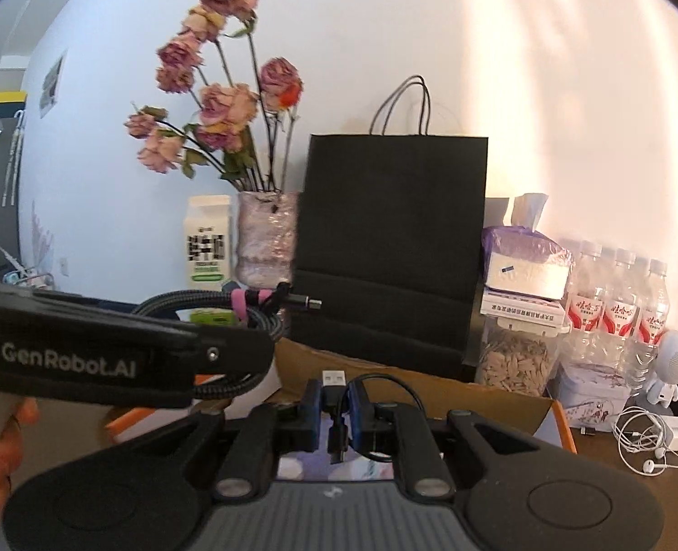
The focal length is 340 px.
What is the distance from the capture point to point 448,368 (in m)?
0.412

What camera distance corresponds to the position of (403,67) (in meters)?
0.482

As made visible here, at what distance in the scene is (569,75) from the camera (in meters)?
0.368

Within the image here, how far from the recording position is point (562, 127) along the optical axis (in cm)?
39.4

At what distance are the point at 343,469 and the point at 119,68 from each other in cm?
129.1

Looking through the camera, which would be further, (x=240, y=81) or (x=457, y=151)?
(x=240, y=81)

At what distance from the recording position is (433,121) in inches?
18.93

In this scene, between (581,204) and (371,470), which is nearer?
(371,470)

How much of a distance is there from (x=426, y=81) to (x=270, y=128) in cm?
26.1

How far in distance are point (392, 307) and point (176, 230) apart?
59.5 centimetres

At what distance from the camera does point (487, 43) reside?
0.415 metres

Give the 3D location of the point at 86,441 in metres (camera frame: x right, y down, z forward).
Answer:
(-0.264, 0.165, 0.246)

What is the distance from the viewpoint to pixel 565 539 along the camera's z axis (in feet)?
0.103

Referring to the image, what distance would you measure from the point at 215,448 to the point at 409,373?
0.279 meters

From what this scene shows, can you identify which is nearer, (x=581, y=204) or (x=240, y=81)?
(x=581, y=204)

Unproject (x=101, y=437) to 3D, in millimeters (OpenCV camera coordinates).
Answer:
(-253, 163, 260)

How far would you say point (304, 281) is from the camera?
1.630ft
